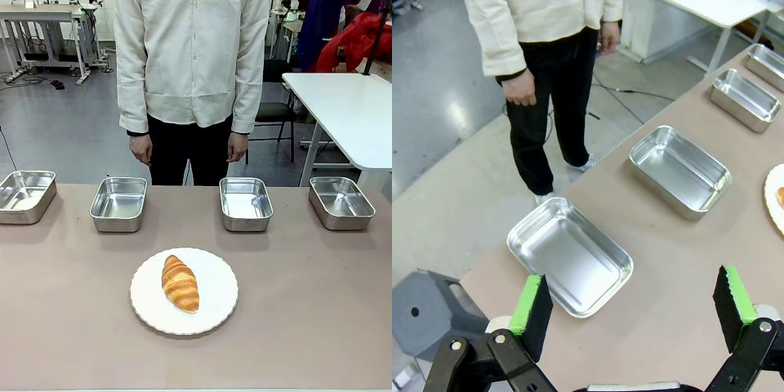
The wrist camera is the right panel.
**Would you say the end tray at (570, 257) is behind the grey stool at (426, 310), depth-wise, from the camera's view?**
nope

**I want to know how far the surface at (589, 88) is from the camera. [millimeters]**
~1163 mm

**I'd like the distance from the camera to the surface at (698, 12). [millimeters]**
~986 mm

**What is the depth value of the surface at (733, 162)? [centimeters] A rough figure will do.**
~61 cm

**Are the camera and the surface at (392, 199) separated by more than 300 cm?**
nope

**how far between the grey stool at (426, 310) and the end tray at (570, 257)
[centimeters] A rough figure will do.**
~69 cm

